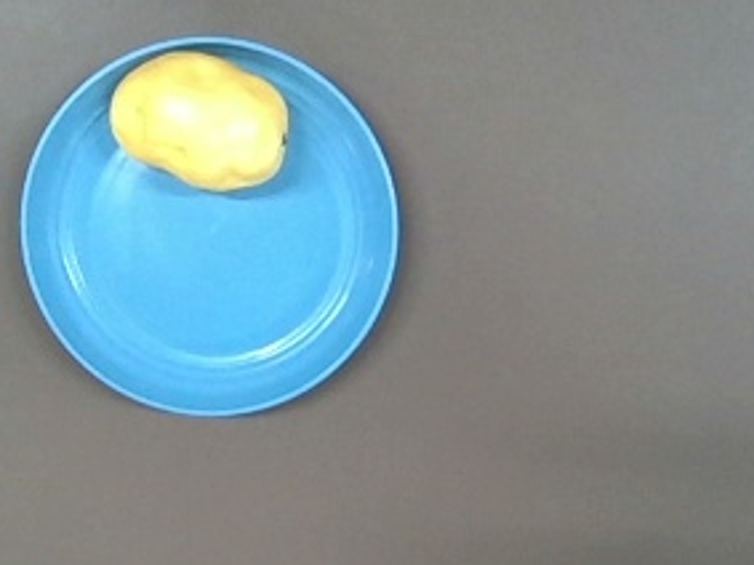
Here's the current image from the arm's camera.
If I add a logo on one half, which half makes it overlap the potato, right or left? left
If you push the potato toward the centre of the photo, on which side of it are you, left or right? left
